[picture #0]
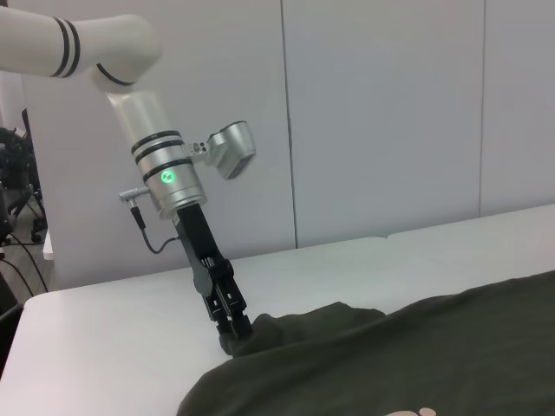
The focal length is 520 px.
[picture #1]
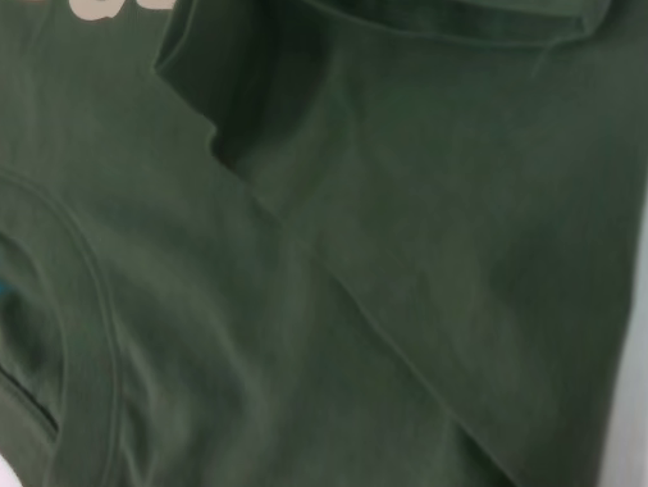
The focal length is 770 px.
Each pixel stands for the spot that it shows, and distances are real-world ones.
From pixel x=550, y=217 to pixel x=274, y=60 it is 103 mm.
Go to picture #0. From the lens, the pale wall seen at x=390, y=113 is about 948 mm away.
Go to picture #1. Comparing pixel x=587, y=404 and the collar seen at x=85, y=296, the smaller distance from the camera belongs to pixel x=587, y=404.
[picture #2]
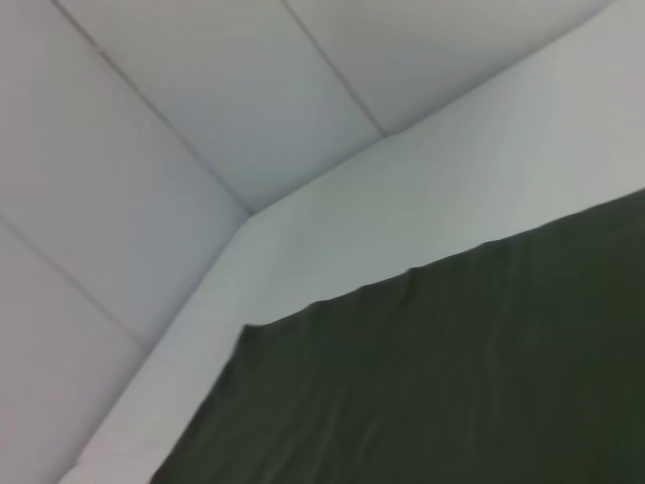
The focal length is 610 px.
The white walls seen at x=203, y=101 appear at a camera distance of 1161 mm.
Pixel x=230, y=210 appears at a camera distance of 1294 mm.
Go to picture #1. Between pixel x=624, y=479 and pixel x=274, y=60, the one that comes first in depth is pixel x=624, y=479.
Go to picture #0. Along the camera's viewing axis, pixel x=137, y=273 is 883 mm out.
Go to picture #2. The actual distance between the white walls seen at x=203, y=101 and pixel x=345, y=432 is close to 834 mm.
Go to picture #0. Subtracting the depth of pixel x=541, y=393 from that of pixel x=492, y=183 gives 601 mm.
